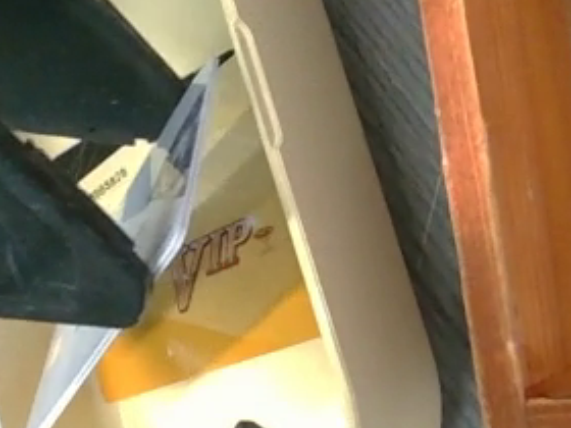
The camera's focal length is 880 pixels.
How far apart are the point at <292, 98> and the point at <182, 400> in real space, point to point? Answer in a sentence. The distance from the point at <292, 98> to the point at <182, 400> is 9.2 cm.
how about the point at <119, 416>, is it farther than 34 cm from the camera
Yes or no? no
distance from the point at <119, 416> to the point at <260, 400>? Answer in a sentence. In the real scene, the point at <119, 416> and the point at <260, 400> are separated by 4.6 cm, point to point.
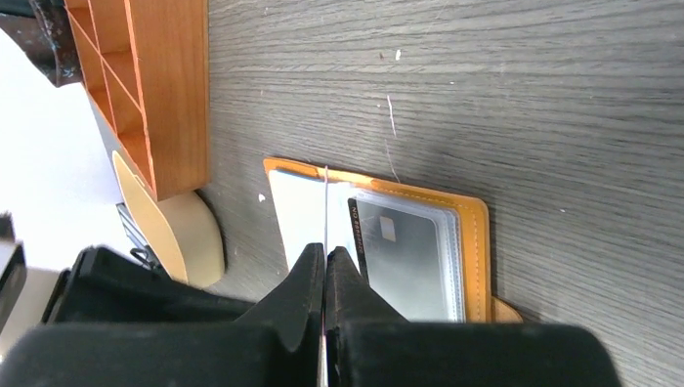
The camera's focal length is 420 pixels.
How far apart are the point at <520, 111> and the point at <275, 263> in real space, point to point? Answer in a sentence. The distance from the point at <520, 111> to the point at <275, 263> is 23.3 cm.
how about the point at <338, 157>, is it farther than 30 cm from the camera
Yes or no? no
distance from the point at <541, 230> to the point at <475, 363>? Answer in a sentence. In the real scene, the point at <541, 230> and the point at <475, 363> are separated by 12.2 cm, point to point.
